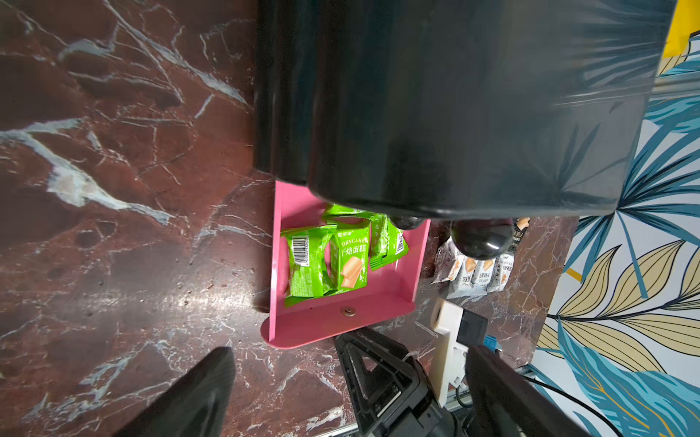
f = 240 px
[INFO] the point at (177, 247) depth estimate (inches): 7.7
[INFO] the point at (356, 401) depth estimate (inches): 8.8
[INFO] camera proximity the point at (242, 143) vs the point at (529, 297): point at (242, 143)
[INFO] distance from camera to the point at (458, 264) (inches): 14.0
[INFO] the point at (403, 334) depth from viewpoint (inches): 14.3
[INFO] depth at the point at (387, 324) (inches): 13.4
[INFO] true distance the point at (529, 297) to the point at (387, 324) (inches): 17.1
